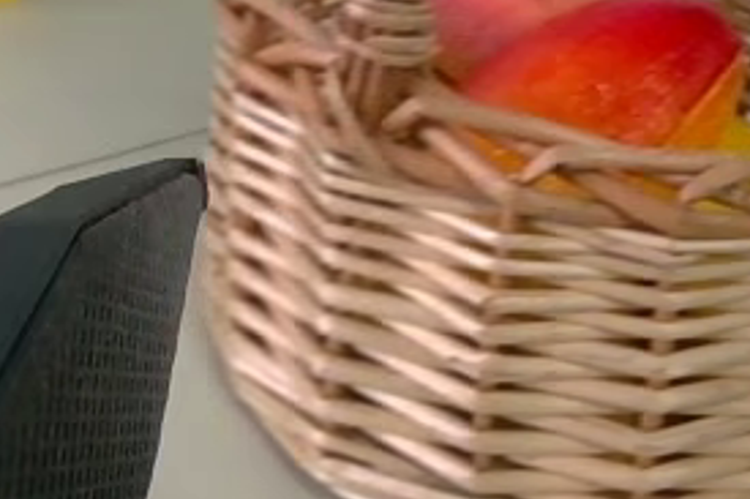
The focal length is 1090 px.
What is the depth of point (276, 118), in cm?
20.3
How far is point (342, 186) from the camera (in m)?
0.192
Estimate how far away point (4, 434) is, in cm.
6.3
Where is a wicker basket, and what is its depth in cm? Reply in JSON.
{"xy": [617, 364], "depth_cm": 18.6}
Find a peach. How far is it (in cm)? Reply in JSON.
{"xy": [642, 64], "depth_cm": 23.5}
